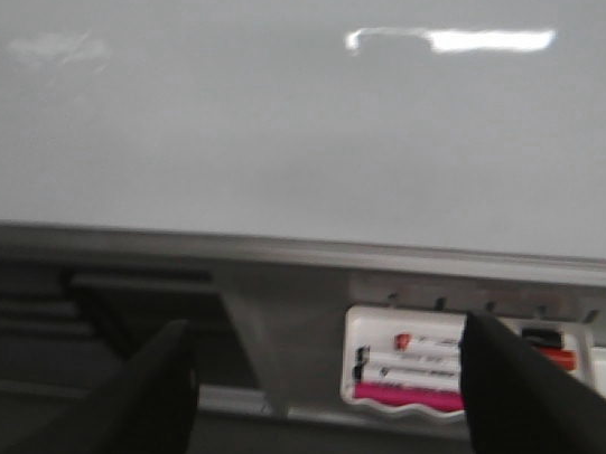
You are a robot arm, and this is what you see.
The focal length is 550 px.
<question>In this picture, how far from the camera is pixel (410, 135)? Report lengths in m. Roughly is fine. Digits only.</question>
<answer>0.32</answer>
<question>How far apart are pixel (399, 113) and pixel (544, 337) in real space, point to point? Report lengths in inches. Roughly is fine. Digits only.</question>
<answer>10</answer>
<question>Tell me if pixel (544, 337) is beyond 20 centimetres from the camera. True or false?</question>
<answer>true</answer>
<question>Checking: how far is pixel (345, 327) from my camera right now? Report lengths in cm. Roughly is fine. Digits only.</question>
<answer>51</answer>
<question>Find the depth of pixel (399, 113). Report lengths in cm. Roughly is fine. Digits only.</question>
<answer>32</answer>
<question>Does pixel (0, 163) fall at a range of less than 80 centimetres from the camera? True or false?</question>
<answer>true</answer>
